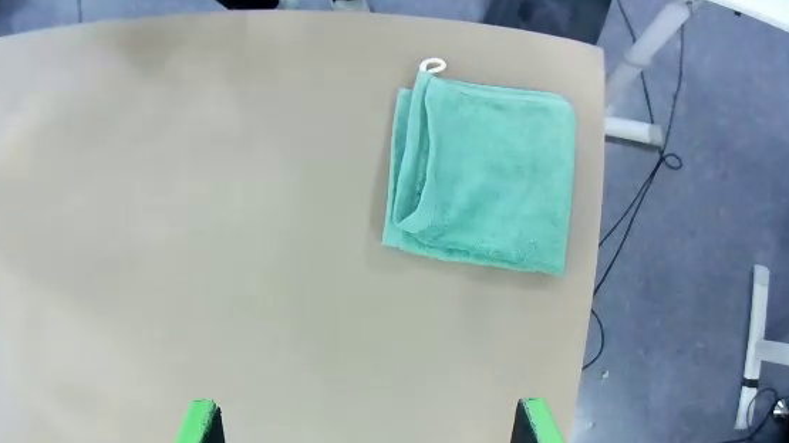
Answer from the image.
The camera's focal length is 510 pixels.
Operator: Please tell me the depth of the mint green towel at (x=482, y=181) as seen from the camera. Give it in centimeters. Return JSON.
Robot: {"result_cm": 45.5}
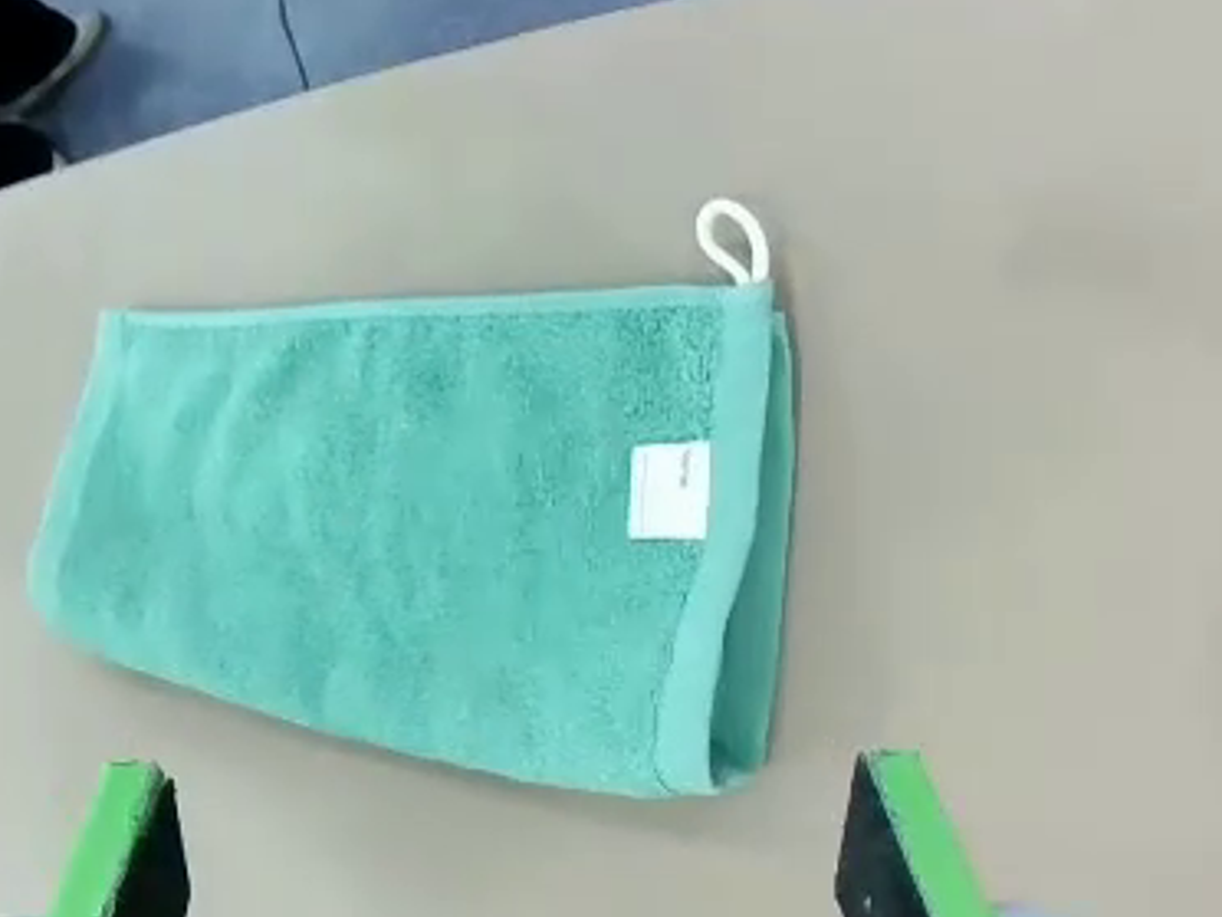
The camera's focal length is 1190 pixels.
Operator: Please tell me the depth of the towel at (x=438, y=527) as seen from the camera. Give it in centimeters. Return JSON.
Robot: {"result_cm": 44.4}
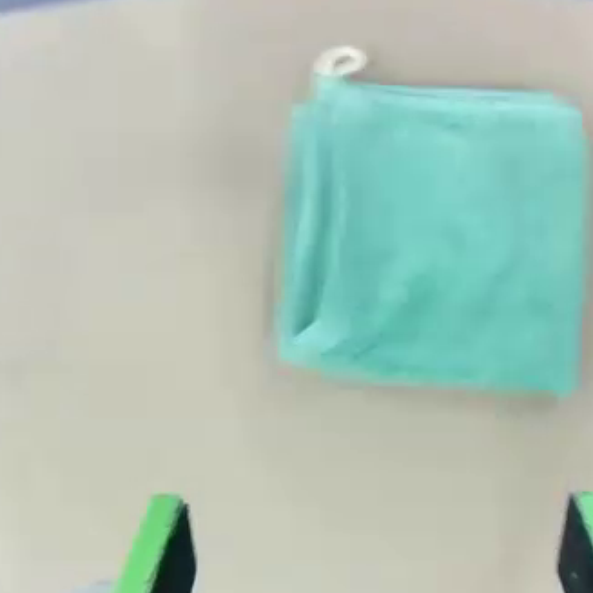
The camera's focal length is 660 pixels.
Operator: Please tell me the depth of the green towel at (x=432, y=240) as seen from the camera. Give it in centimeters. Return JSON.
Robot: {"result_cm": 36.0}
